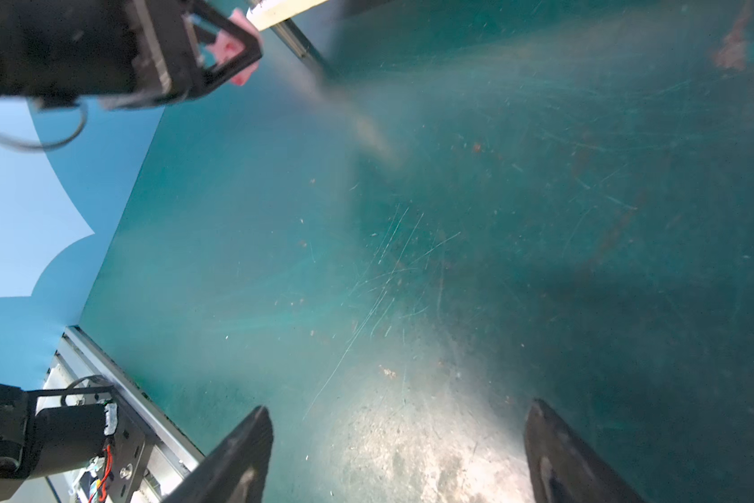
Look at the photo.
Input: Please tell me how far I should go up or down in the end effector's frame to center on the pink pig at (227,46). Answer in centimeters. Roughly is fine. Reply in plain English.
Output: For the arm to point straight at the pink pig at (227,46), its up/down shift in gripper coordinates is 11 cm up.
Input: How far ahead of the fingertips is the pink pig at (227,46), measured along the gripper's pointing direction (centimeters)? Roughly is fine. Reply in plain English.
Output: Counting only the direction the gripper points, the pink pig at (227,46) is ahead of the jaw tips by 21 cm.
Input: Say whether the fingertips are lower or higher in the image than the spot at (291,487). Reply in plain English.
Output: In the image, the fingertips appear higher than the spot at (291,487).
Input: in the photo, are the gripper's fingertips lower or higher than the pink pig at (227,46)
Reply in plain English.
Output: The gripper's fingertips are lower in the photo.
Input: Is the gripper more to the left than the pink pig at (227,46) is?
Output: no
